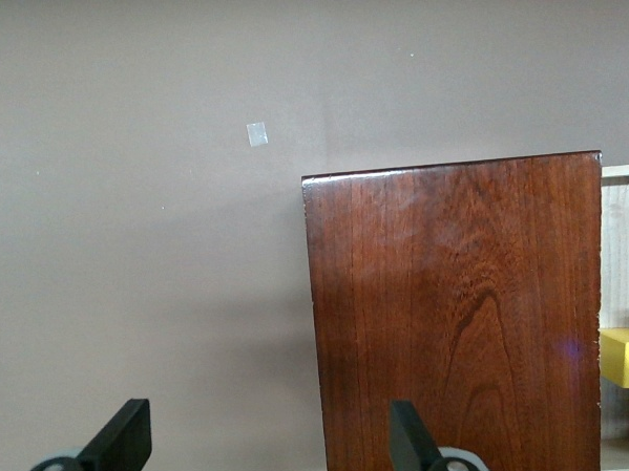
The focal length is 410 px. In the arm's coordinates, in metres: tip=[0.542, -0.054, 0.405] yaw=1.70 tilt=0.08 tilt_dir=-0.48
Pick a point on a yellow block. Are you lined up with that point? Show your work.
Yellow block: pixel (613, 338)
Spot straight below the gripper: (302, 256)
Error right in the image ≈ 0.329 m
Error up in the image ≈ -0.069 m
Image right, in the arm's axes = (cos(yaw), sin(yaw)) = (cos(1.70), sin(1.70)) = (-0.129, 0.992)
Image up, in the arm's axes = (-sin(yaw), cos(yaw)) = (-0.992, -0.129)
Move = error right · image right + error up · image up = 0.329 · (-0.129, 0.992) + (-0.069) · (-0.992, -0.129) = (0.026, 0.335) m
Goal = tip + move = (0.542, -0.054) + (0.026, 0.335) = (0.568, 0.281) m
Length of the move = √(0.026² + 0.335²) = 0.336 m
Lined up (within 0.02 m)? 0.336 ≥ 0.02, so no
